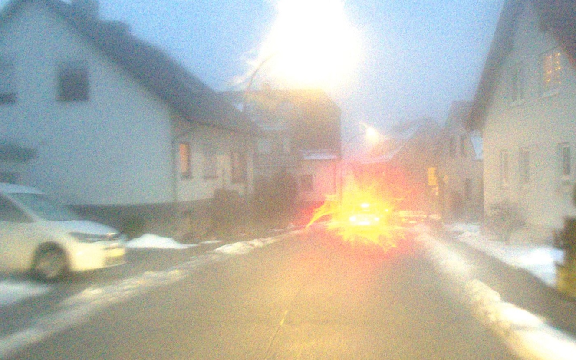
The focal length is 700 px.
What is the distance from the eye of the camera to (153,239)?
2190cm

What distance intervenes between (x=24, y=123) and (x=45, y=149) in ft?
3.85

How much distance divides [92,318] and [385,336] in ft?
13.0

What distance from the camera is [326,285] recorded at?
1324cm

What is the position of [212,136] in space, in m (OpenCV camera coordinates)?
(-3.13, -1.74, 29.55)

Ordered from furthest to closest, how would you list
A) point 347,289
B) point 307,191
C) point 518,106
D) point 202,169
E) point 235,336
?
point 307,191 > point 202,169 > point 518,106 > point 347,289 > point 235,336

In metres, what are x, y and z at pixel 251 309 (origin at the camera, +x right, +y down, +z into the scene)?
(-0.53, 1.80, 10.19)

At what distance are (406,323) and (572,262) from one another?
343 centimetres

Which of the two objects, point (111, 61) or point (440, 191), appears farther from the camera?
point (440, 191)

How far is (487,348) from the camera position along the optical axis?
7464 millimetres

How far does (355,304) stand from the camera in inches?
425

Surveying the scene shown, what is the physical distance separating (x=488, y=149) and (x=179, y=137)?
12.5m

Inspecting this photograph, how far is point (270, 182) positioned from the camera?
121ft

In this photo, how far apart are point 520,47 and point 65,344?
828 inches

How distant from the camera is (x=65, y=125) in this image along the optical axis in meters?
25.6

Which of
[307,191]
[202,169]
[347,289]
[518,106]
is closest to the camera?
[347,289]

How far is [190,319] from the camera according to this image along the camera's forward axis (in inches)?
369

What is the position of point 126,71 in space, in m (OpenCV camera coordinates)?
(-5.65, -3.61, 25.01)

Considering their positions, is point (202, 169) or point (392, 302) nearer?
point (392, 302)

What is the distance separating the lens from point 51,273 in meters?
13.0

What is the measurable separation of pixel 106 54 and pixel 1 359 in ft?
63.0

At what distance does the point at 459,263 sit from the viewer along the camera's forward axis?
15.7 meters

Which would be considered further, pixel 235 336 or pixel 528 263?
pixel 528 263
